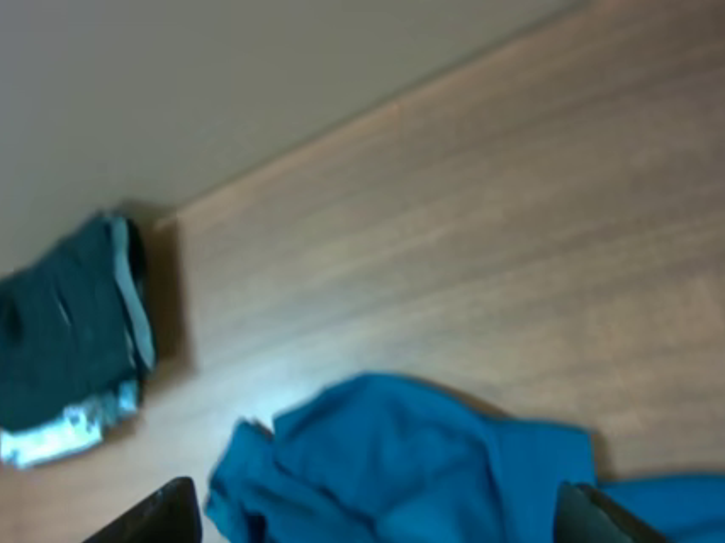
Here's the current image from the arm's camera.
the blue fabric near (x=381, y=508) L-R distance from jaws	Left 0.3 inches
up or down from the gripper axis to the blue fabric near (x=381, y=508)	Down
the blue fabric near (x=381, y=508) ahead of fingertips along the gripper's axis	11.1 inches
